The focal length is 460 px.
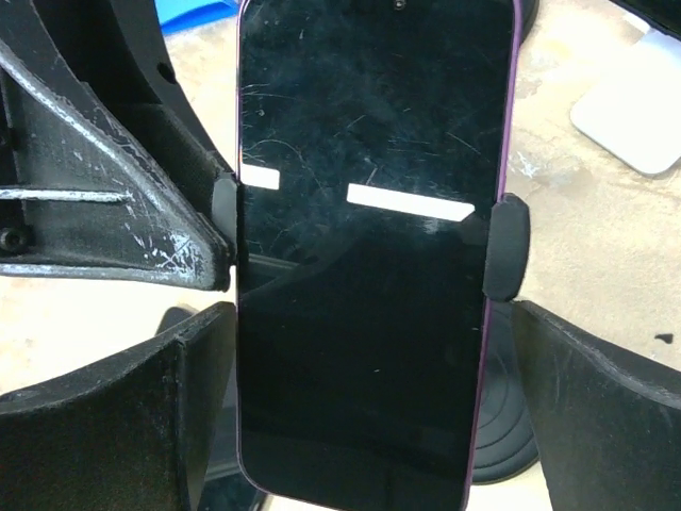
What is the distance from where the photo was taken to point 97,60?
164 millimetres

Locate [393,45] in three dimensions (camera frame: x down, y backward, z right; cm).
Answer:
(-4.9, -10.8, 1.2)

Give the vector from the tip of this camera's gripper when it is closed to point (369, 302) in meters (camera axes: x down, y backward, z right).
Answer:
(-0.005, 0.028, -0.003)

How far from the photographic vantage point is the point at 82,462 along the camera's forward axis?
75 mm

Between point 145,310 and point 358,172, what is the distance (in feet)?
1.13

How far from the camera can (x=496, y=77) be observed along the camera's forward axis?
10.2cm

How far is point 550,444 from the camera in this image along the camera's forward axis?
111 millimetres

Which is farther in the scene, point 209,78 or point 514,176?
point 209,78

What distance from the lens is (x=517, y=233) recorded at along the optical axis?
104 mm

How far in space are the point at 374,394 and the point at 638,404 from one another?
68mm

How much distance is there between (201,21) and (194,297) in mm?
271

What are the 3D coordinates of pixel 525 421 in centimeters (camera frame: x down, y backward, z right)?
(9.2, -24.7, 10.3)

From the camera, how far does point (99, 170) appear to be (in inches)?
5.26

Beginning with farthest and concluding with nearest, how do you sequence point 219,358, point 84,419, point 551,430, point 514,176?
1. point 514,176
2. point 219,358
3. point 551,430
4. point 84,419

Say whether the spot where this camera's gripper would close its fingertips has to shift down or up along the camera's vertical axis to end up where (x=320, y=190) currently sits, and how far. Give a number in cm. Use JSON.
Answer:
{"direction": "up", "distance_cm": 3.4}

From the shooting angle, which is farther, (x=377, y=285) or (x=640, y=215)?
(x=640, y=215)

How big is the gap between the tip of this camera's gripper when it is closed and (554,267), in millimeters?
164

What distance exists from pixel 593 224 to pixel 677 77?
9.6cm

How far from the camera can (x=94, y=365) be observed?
94 millimetres

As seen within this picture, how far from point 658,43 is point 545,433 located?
10.30 inches

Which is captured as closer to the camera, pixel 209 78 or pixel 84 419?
pixel 84 419

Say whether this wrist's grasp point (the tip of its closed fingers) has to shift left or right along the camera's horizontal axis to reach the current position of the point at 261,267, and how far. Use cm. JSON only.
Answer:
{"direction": "left", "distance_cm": 3.2}

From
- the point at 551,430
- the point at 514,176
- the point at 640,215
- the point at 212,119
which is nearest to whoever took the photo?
the point at 551,430

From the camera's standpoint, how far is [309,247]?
0.12 meters

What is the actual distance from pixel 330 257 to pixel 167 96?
8.9 centimetres

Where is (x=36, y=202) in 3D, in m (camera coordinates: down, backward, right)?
(-0.016, -0.148, -0.092)

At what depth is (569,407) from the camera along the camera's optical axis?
100mm
